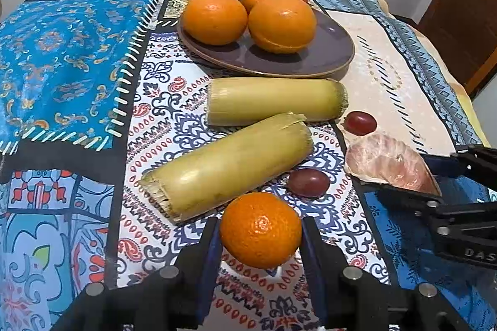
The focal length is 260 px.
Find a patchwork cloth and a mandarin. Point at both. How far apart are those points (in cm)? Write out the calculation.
Patchwork cloth: at (85, 93), depth ~ 18.4 cm
Mandarin: at (260, 228), depth ~ 9.9 cm
Gap in the image plane ~ 18.0 cm
Depth gap = 18.4 - 9.9 = 8.5 cm
Total distance = sqrt(gap in the image plane**2 + depth gap**2) = sqrt(18.0**2 + 8.5**2) = 19.9 cm
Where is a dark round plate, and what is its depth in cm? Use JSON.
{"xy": [329, 51], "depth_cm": 25.5}
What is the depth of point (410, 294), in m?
0.063
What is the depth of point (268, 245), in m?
0.098
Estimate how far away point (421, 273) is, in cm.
14.6
